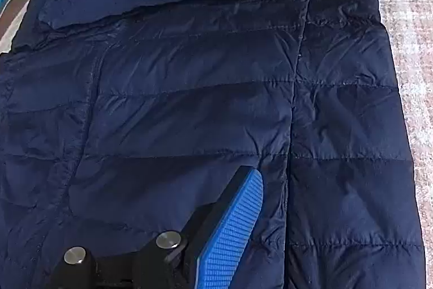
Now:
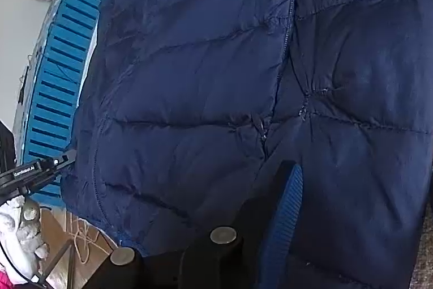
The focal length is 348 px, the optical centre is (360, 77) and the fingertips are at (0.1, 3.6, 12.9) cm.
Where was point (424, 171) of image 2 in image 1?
out of view
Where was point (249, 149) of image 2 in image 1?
out of view
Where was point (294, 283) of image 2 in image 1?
out of view
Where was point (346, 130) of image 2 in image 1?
out of view
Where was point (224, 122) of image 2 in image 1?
out of view
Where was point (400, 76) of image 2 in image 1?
out of view
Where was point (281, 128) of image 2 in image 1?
out of view
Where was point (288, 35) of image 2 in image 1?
[285, 258]
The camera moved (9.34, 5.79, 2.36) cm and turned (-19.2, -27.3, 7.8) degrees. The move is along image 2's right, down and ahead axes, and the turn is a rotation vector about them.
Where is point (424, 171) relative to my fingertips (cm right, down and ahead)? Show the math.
Same point in image 1: out of view, so can't triangulate
Estimated depth: about 11.2 cm
Right of the camera: about 2.1 cm
Down from the camera: about 3.2 cm
From the fingertips = (right, down, depth) - fingertips = (2.1, 3.2, 11.2) - (0.1, 3.6, 12.9) = (2.0, -0.4, -1.7) cm
Would the fingertips close on that exact spot? maybe
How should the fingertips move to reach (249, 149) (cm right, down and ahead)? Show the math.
Same point in image 1: out of view, so can't triangulate
Estimated depth: about 15.2 cm
Right of the camera: about -5.1 cm
Down from the camera: about 3.3 cm
From the fingertips = (right, down, depth) - fingertips = (-5.1, 3.3, 15.2) - (0.1, 3.6, 12.9) = (-5.2, -0.3, 2.3) cm
Would the fingertips close on that exact spot? no
